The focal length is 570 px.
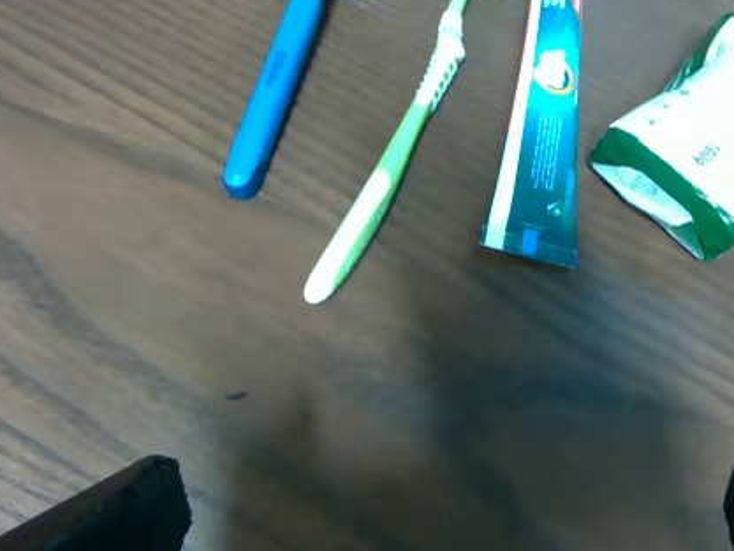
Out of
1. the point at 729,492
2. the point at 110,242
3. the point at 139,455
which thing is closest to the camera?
the point at 729,492

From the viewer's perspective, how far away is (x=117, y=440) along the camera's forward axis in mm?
167

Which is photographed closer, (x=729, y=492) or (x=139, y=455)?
(x=729, y=492)

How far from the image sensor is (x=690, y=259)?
0.625 ft

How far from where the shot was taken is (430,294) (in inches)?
7.26

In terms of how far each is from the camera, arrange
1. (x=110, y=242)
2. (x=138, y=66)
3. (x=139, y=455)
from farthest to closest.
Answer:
1. (x=138, y=66)
2. (x=110, y=242)
3. (x=139, y=455)

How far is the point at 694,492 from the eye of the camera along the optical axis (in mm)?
160

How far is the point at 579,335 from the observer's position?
179 millimetres

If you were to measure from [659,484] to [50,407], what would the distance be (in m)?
0.177

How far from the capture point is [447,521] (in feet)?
0.519

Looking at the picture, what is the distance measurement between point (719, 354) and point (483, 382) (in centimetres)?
8.2

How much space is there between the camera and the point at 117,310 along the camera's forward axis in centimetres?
18.1

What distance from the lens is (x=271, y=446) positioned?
0.545 ft

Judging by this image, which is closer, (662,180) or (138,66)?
(662,180)

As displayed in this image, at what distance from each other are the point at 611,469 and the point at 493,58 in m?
0.159

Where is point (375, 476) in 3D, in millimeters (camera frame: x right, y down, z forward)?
(3, 57, 163)

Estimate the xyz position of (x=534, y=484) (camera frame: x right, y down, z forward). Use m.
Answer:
(0.049, 0.061, 0.162)

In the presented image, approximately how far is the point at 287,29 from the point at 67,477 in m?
0.159

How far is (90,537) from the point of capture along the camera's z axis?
0.250 ft

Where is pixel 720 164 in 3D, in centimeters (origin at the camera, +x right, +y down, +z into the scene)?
(11.4, -3.6, 17.1)

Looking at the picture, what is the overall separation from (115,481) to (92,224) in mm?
127

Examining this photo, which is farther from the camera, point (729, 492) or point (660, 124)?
point (660, 124)

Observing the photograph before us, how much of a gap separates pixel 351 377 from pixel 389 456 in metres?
0.026
